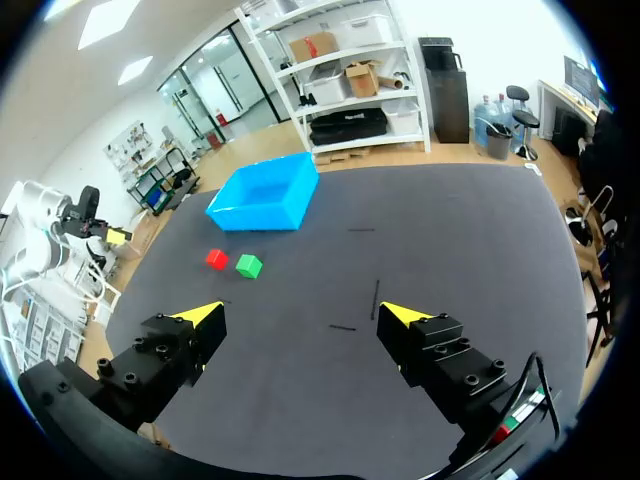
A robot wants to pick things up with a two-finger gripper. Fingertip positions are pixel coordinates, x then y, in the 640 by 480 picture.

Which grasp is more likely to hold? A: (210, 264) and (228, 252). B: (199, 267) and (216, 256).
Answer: A

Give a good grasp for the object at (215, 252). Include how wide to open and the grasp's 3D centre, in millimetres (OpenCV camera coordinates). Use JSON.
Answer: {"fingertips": [[208, 268], [231, 253]], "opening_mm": 66, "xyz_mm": [-190, 60, 421]}

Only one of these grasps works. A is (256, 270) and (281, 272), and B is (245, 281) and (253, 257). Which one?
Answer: B

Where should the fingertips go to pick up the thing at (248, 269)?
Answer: [[237, 286], [254, 251]]

